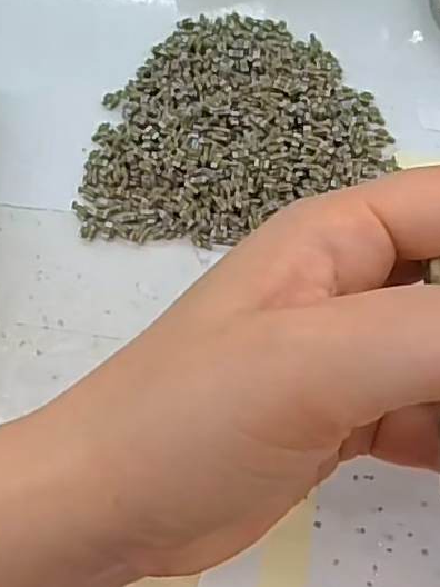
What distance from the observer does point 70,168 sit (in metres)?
0.262

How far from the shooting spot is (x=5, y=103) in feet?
0.892

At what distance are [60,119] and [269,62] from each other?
8.6 centimetres

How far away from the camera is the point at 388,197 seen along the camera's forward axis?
0.148m

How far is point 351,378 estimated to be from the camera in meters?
0.106

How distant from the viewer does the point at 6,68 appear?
0.276 metres

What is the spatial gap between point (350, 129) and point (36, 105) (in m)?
0.125

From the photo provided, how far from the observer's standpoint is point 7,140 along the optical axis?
0.269 metres

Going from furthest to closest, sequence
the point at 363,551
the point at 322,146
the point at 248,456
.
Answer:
the point at 322,146 > the point at 363,551 > the point at 248,456

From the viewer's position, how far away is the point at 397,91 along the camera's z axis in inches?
10.29

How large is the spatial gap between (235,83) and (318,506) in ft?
0.528

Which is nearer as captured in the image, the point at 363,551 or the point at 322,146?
the point at 363,551

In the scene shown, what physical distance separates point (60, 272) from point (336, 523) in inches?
5.19

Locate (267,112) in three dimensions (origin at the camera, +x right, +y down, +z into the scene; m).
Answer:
(0.018, -0.070, 0.255)

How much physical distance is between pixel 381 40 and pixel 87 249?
0.481ft

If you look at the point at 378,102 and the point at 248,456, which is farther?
the point at 378,102

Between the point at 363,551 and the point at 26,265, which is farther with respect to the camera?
the point at 26,265

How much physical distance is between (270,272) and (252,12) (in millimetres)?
180

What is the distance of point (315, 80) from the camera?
26.0 centimetres

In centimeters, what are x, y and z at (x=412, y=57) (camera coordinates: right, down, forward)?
(7.9, -9.7, 26.6)

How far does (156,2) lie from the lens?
283mm

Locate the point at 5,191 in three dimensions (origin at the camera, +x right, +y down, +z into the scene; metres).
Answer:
(-0.082, -0.039, 0.262)

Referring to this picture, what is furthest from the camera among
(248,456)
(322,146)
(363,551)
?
(322,146)
